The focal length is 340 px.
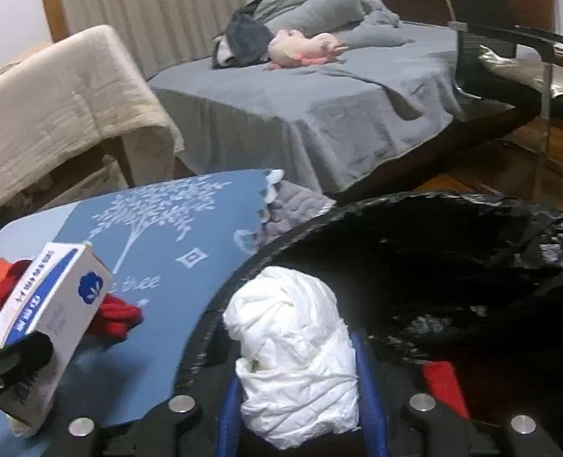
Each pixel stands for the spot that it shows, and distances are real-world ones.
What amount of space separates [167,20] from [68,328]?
285.9 centimetres

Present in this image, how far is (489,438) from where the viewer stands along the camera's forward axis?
5.9cm

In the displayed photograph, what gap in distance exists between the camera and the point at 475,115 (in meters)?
1.19

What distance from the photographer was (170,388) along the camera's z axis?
217mm

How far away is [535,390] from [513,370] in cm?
3.3

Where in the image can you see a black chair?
[513,55]

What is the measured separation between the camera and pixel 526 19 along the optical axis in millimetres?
1511

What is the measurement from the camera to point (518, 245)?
0.800ft

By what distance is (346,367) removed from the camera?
0.299 feet

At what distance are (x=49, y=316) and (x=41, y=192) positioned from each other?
103.59 inches

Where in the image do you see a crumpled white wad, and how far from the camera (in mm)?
(294, 350), 88 mm

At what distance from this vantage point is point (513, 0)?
1.51 meters

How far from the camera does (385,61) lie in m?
1.11

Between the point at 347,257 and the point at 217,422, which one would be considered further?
the point at 347,257

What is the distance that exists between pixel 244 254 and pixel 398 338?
0.613 feet

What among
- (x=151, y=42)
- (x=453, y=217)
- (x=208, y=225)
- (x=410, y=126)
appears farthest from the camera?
(x=151, y=42)

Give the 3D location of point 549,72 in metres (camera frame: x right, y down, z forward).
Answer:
(0.754, -0.469, 0.681)

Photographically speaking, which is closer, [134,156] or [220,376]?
[220,376]

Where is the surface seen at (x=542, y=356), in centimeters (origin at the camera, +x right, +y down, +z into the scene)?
(22.2, 10.7, 21.5)

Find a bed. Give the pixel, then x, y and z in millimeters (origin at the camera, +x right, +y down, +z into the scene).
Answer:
(329, 105), at (123, -328, 868)
